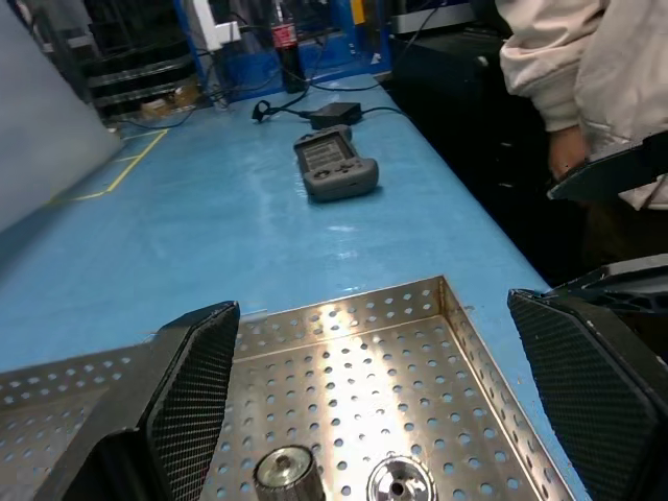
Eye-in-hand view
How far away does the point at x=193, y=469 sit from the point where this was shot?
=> Approx. 75 millimeters
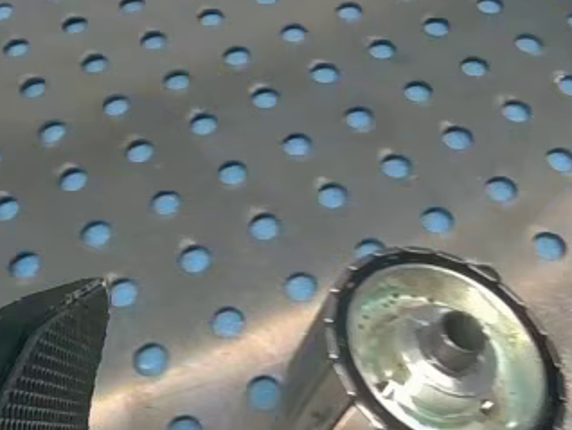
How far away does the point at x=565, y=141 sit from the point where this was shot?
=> Approx. 195 millimeters
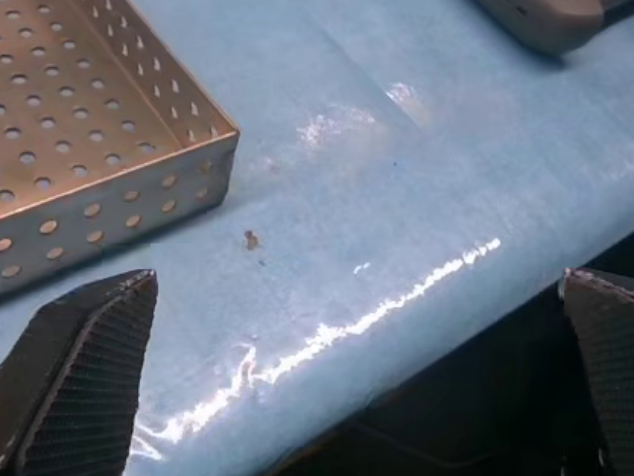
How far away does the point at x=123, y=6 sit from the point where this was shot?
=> Approx. 234 millimeters
